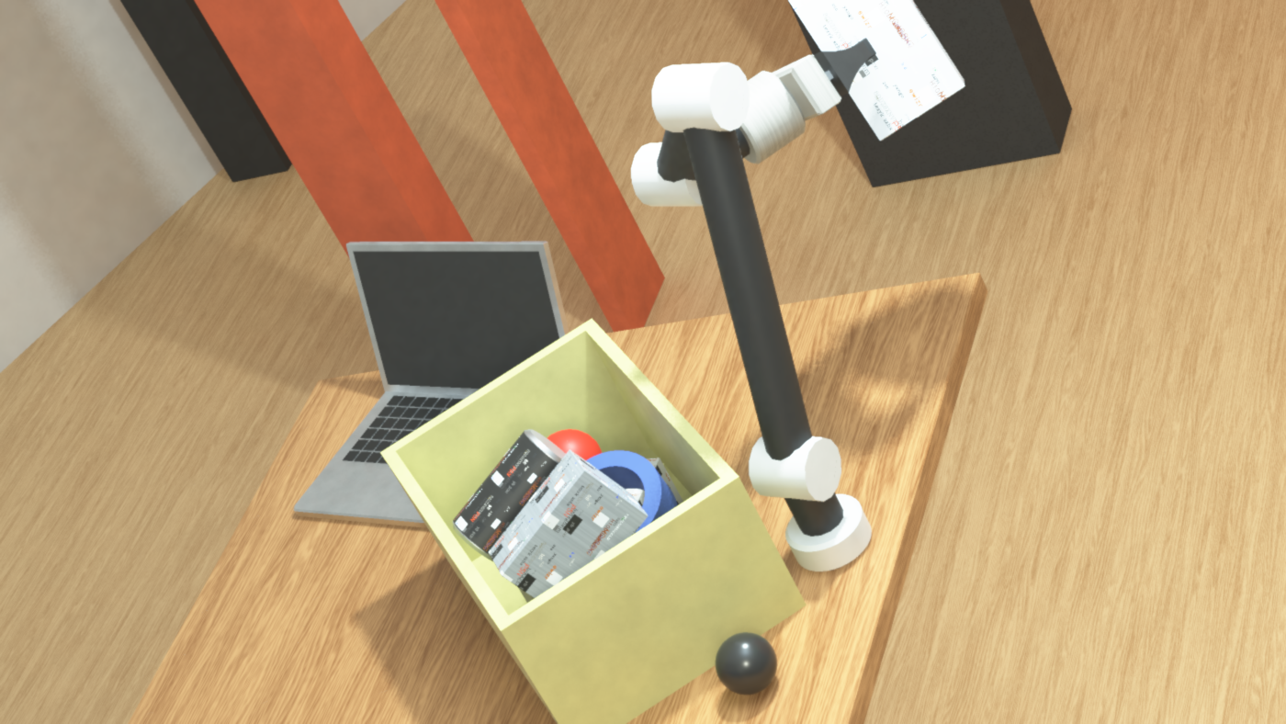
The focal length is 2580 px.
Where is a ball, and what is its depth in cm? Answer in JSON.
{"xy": [746, 663], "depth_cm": 236.1}
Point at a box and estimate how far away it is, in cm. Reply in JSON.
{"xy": [565, 526], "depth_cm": 240.5}
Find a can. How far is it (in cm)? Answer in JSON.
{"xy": [506, 491], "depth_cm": 249.1}
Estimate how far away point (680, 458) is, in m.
2.577
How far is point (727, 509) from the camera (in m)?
2.385
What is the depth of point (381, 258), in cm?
298.4
